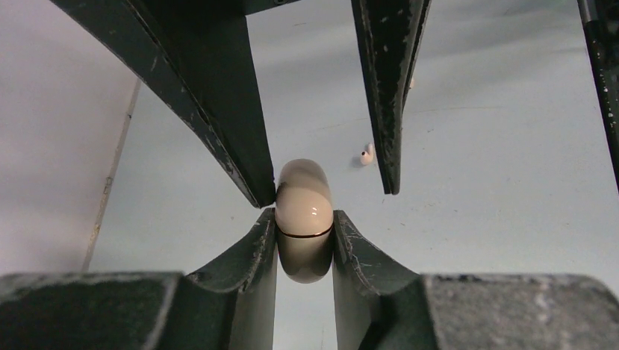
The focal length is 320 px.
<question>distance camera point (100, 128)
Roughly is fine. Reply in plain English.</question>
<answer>565 millimetres, roughly.</answer>
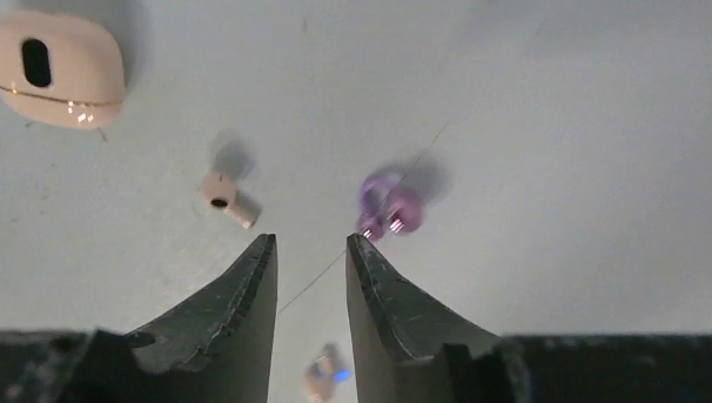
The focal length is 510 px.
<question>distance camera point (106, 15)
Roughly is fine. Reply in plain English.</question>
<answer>191 millimetres, roughly.</answer>
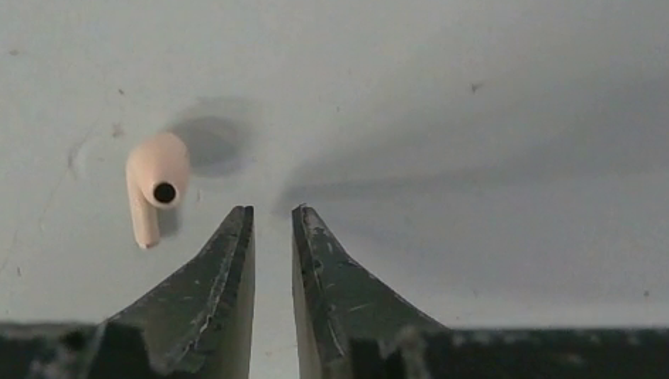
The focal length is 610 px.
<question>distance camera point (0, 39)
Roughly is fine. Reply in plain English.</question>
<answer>134 millimetres, roughly.</answer>
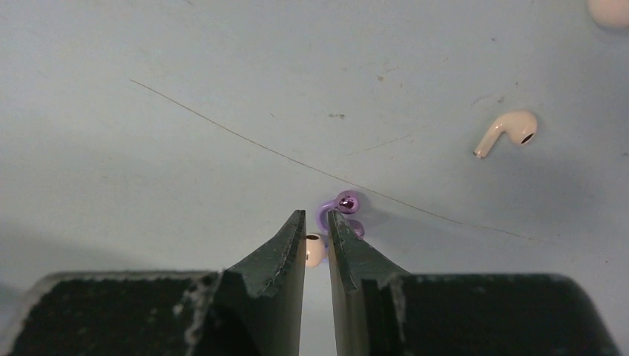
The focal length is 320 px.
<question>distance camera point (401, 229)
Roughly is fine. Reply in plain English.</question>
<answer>187 millimetres, roughly.</answer>
